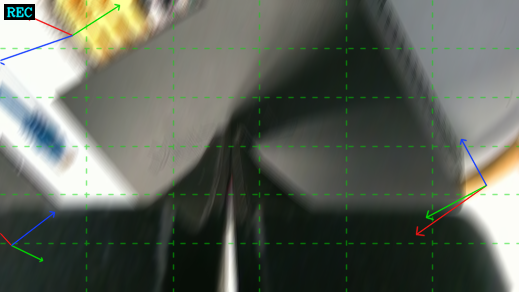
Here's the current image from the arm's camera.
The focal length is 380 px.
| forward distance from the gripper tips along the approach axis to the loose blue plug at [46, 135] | 64 millimetres |
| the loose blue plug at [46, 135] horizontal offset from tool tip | left: 132 millimetres |
